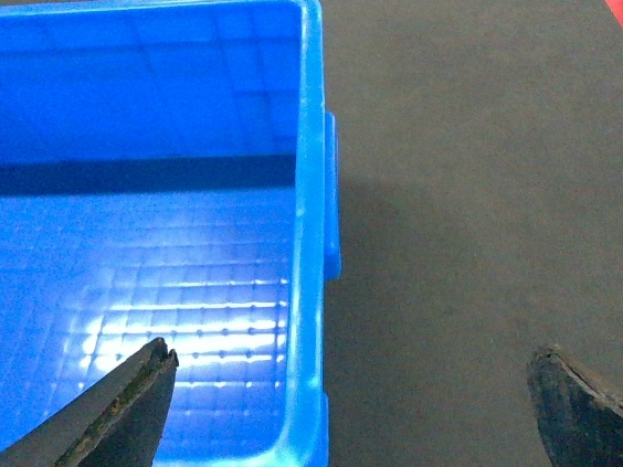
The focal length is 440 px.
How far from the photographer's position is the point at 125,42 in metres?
0.35

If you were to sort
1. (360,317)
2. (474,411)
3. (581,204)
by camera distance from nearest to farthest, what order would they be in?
1. (474,411)
2. (360,317)
3. (581,204)

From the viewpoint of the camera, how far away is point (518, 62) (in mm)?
559

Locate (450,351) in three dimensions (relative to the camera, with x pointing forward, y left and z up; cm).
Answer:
(34.4, -10.9, -9.4)

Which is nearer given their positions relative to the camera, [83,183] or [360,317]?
[360,317]

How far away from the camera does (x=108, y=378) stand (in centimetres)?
8.4

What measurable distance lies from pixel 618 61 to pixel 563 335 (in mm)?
400

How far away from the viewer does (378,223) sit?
0.42 metres

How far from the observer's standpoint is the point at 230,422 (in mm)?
312

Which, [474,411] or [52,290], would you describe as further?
[52,290]

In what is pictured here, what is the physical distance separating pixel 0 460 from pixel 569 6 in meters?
0.78

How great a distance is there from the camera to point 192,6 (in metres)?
0.32

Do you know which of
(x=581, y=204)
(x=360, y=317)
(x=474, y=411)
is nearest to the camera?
(x=474, y=411)

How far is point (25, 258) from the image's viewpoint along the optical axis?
0.40 m

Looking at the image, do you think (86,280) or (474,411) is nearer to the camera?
(474,411)

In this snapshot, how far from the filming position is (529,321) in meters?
0.36

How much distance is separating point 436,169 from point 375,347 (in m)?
0.21

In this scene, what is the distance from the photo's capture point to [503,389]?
325mm

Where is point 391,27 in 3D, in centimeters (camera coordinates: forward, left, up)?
(61.6, -10.9, 28.3)

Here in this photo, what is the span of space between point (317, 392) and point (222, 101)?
0.30 metres

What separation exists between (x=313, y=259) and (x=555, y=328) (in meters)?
0.25

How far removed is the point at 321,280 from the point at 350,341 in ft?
0.55

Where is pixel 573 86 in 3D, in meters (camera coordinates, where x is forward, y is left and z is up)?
(0.528, -0.310, 0.174)
